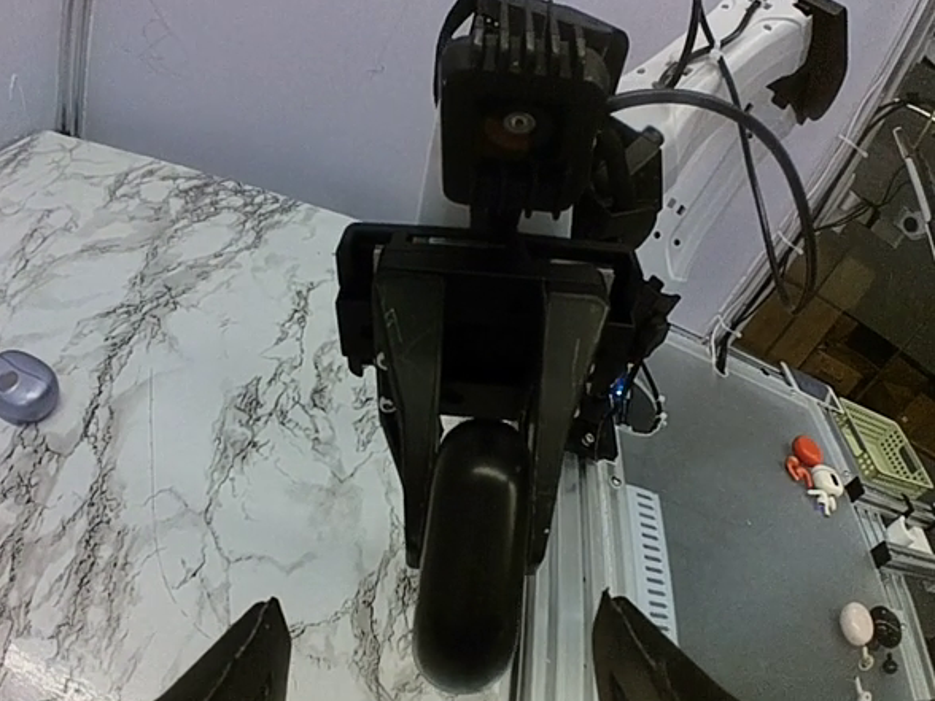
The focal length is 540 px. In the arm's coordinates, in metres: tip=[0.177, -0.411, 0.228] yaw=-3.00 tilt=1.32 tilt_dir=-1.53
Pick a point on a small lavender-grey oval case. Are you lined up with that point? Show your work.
Small lavender-grey oval case: pixel (18, 380)
Going straight down, the gripper lands at: (420, 649)
Offset right in the picture: about -0.238 m
Offset up in the picture: about 0.175 m
Picture right, in the arm's axes = (cos(yaw), sin(yaw)) = (cos(-3.00), sin(-3.00)) = (-0.990, -0.141)
Picture up, in the arm's axes = (-sin(yaw), cos(yaw)) = (0.141, -0.990)
Move = offset right * picture right + offset up * picture up = -0.238 * (-0.990, -0.141) + 0.175 * (0.141, -0.990) = (0.260, -0.140) m
Goal = tip + move = (0.177, -0.411) + (0.260, -0.140) = (0.437, -0.551) m
Distance to move = sqrt(0.260^2 + (-0.140)^2) = 0.295 m
Lined up (within 0.02 m)? 0.295 >= 0.02, so no
